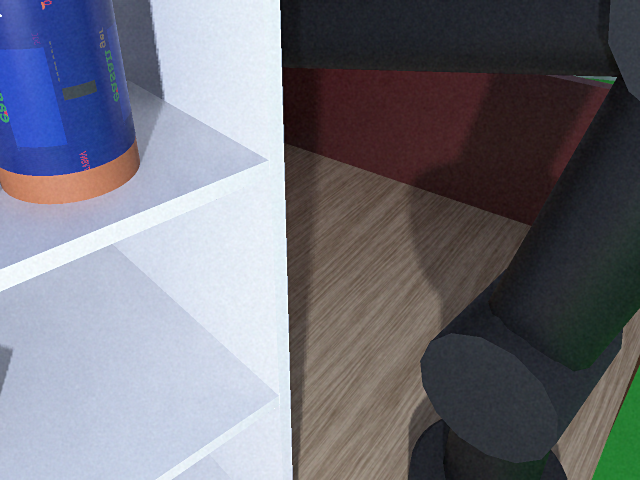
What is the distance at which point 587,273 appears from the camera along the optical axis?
0.365 meters

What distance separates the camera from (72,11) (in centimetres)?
25.2

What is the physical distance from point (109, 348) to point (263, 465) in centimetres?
15.7

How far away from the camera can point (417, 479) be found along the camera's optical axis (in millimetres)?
561

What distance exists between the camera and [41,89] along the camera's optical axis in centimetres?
26.0

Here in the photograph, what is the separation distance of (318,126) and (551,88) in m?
0.408

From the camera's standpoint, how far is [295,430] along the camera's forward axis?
0.645 m

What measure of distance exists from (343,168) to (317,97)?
12.8 cm

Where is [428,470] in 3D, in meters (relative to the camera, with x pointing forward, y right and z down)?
(0.568, 0.098, 0.208)

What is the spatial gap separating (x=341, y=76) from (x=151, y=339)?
0.663 meters

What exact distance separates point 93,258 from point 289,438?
0.239 metres

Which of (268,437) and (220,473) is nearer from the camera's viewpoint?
(268,437)

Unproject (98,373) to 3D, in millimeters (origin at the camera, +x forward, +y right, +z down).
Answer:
(450, -158, 95)

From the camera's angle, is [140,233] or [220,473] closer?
[140,233]

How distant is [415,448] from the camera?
1.935ft

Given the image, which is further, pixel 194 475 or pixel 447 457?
pixel 194 475

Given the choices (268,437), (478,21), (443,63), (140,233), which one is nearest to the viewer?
(478,21)

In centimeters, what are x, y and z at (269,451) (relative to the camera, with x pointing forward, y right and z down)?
(48.9, -3.9, 16.4)

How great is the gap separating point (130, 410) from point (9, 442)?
0.247 ft

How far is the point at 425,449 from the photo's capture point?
23.09 inches

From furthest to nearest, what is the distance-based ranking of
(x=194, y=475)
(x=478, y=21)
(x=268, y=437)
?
(x=194, y=475) → (x=268, y=437) → (x=478, y=21)

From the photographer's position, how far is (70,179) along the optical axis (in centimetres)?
28.6

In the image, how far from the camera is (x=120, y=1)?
38.1 cm
